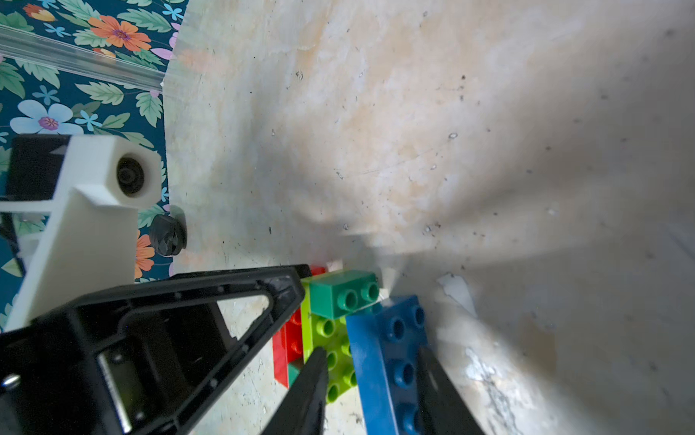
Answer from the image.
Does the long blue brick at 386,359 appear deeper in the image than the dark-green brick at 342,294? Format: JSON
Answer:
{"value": false}
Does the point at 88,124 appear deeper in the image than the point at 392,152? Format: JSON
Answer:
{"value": true}
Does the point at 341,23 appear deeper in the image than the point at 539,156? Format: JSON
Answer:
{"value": true}
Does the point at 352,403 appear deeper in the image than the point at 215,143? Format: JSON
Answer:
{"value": false}
